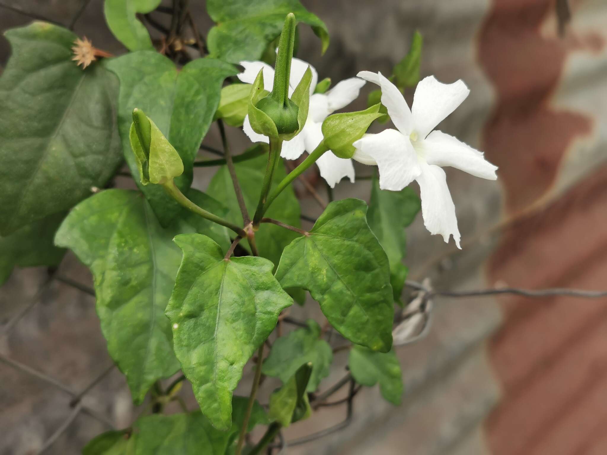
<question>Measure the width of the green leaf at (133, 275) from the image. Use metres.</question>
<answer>About 0.035 metres</answer>
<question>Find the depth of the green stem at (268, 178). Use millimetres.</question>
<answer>About 171 millimetres</answer>
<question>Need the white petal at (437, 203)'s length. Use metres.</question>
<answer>About 0.022 metres</answer>
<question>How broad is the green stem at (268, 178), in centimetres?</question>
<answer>About 0.2 centimetres</answer>
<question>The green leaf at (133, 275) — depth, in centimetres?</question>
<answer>About 18.0 centimetres</answer>
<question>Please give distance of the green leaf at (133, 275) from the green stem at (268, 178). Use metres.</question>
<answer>About 0.043 metres</answer>
